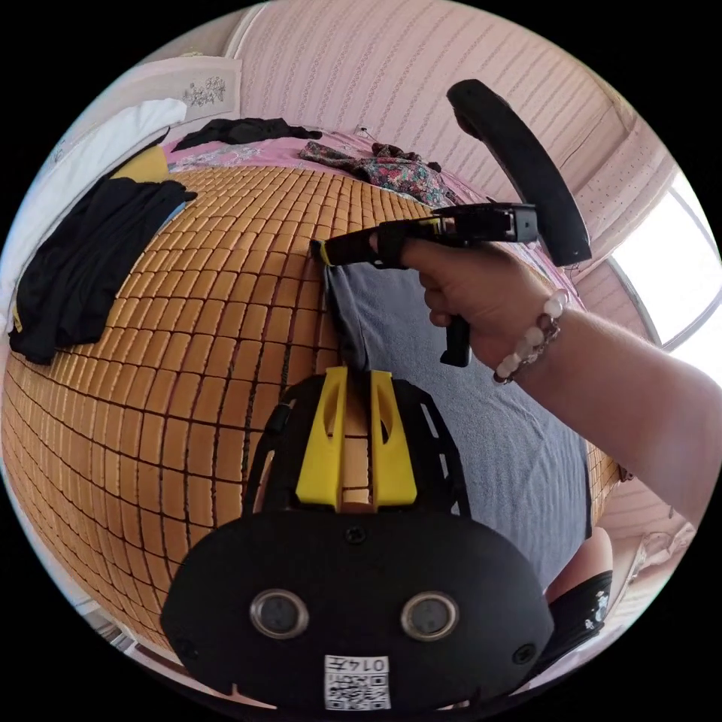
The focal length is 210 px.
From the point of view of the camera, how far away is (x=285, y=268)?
0.248 m

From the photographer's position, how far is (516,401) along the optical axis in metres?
0.284

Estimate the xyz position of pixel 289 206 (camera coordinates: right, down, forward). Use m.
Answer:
(-0.137, -0.301, 0.315)

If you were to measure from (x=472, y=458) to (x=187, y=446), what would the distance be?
29.7 centimetres

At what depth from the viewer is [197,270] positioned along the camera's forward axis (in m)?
0.210

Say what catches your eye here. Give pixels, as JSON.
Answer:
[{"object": "bead bracelet", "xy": [529, 347]}]

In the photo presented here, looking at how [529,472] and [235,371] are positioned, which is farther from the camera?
[529,472]

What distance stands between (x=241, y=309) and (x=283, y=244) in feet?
0.420

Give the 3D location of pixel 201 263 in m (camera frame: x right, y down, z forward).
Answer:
(-0.217, -0.139, 0.214)

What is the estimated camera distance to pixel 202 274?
0.209 metres

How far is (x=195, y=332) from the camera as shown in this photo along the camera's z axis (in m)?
0.184

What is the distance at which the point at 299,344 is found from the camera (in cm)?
21.5

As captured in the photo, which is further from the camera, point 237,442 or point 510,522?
point 510,522

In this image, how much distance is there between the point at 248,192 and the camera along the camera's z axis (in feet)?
1.040

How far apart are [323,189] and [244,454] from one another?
52.9 centimetres

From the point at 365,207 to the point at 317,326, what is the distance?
359 millimetres

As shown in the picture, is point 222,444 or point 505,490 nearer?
point 222,444

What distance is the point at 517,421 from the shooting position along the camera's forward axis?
0.876 ft
